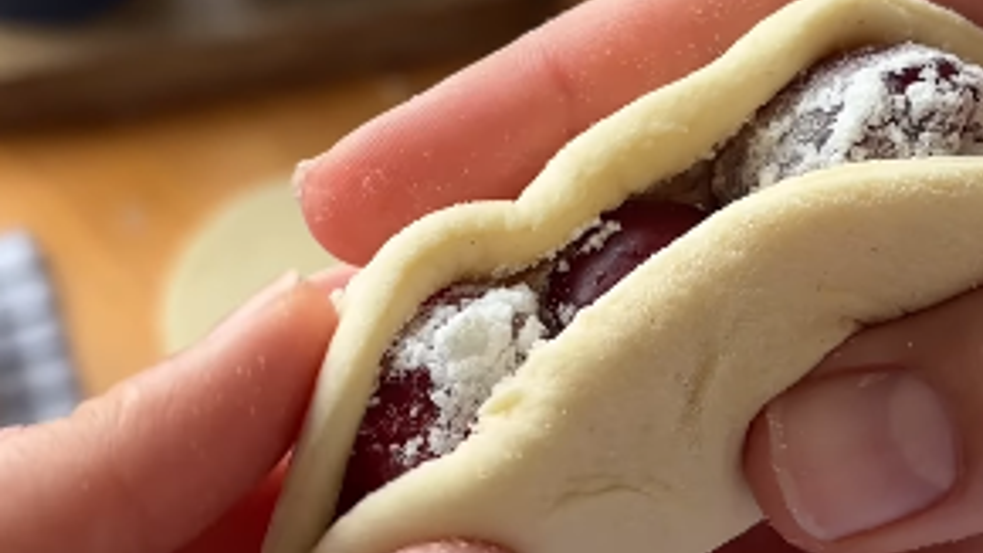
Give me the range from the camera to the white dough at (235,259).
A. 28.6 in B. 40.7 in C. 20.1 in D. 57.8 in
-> A
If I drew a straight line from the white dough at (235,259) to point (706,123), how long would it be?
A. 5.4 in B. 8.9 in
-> B
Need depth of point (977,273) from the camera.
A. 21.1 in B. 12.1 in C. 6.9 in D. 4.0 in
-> A
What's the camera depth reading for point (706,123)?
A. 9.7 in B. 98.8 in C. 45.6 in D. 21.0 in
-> D
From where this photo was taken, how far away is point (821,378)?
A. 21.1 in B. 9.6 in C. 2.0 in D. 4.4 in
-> A
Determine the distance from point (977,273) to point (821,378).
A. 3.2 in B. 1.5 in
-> B
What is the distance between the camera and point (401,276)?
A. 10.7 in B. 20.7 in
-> B
